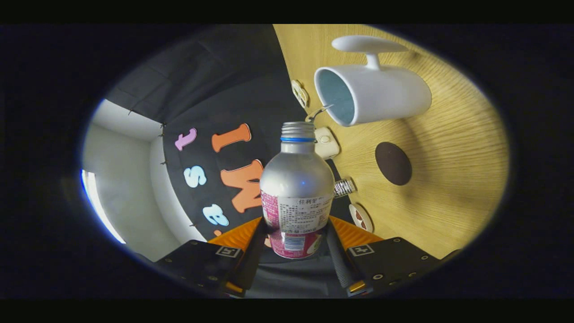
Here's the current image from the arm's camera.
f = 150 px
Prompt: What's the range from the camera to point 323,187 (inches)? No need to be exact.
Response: Roughly 4 inches from the viewpoint.

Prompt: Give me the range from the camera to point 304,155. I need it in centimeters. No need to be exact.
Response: I'd say 11 centimeters.

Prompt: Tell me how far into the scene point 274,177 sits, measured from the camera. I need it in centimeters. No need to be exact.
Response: Roughly 10 centimeters from the viewpoint.

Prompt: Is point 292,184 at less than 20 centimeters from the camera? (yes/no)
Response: yes

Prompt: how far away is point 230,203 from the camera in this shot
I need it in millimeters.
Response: About 809 millimeters from the camera.

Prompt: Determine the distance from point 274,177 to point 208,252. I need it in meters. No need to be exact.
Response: It's about 0.07 meters.

